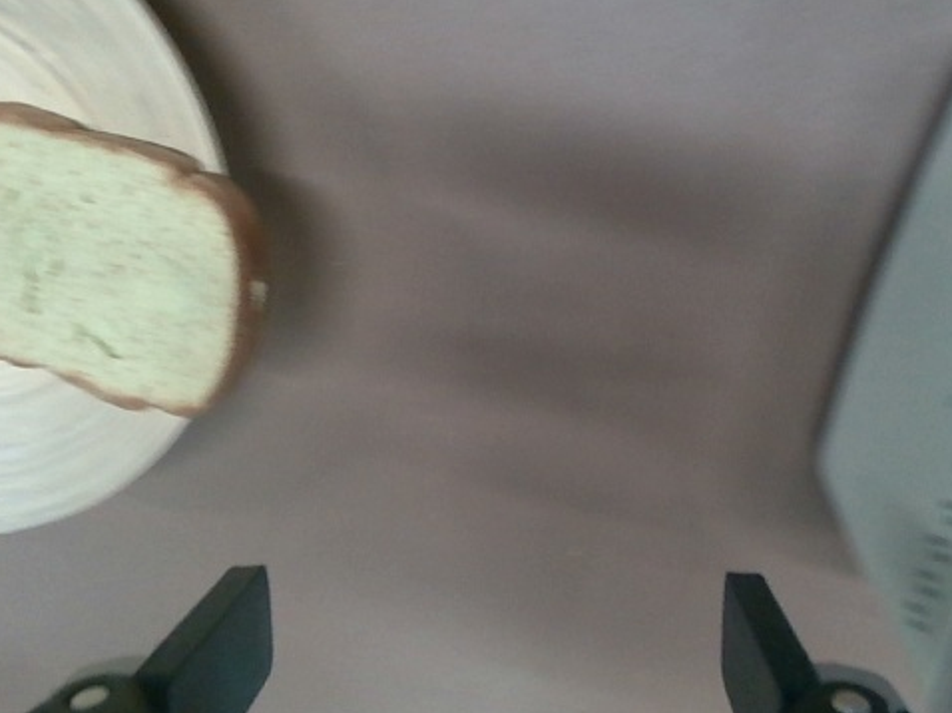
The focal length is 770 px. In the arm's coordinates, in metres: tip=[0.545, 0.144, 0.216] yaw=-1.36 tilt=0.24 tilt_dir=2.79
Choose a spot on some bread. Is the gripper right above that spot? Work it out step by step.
Bread: at (122, 255)
Where the gripper would land: (585, 289)
Offset right in the image ≈ -0.207 m
Offset up in the image ≈ 0.026 m
Image right, in the arm's axes = (cos(yaw), sin(yaw)) = (cos(-1.36), sin(-1.36)) = (0.209, -0.978)
Image up, in the arm's axes = (-sin(yaw), cos(yaw)) = (0.978, 0.209)
Move = offset right × image right + offset up × image up = -0.207 × (0.209, -0.978) + 0.026 × (0.978, 0.209) = (-0.018, 0.208) m
Goal = tip + move = (0.545, 0.144) + (-0.018, 0.208) = (0.527, 0.352) m
Distance to move = √((-0.018)² + 0.208²) = 0.209 m
Lined up (within 0.02 m)? 0.209 ≥ 0.02, so no
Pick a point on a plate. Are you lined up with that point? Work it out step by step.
Plate: at (24, 16)
Where the gripper would land: (585, 289)
Offset right in the image ≈ -0.250 m
Offset up in the image ≈ 0.129 m
Image right, in the arm's axes = (cos(yaw), sin(yaw)) = (cos(-1.36), sin(-1.36)) = (0.209, -0.978)
Image up, in the arm's axes = (-sin(yaw), cos(yaw)) = (0.978, 0.209)
Move = offset right × image right + offset up × image up = -0.250 × (0.209, -0.978) + 0.129 × (0.978, 0.209) = (0.074, 0.271) m
Goal = tip + move = (0.545, 0.144) + (0.074, 0.271) = (0.619, 0.415) m
Distance to move = √(0.074² + 0.271²) = 0.281 m
Lined up (within 0.02 m)? 0.281 ≥ 0.02, so no
